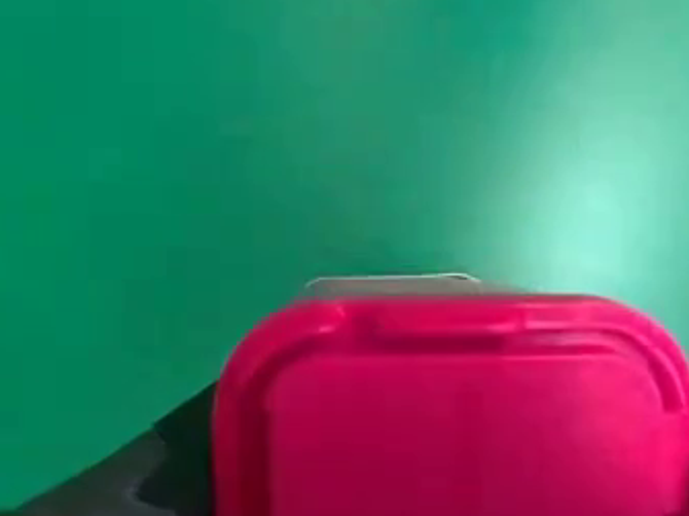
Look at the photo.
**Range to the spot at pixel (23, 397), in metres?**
0.192 metres.

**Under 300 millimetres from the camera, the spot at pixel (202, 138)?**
Yes.

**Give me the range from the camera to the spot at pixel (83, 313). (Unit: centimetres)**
19.1 centimetres.

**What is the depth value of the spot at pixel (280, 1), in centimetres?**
18.9 centimetres.

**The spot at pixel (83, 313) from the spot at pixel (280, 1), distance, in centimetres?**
10.5 centimetres.

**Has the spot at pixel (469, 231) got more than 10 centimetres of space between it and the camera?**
Yes.

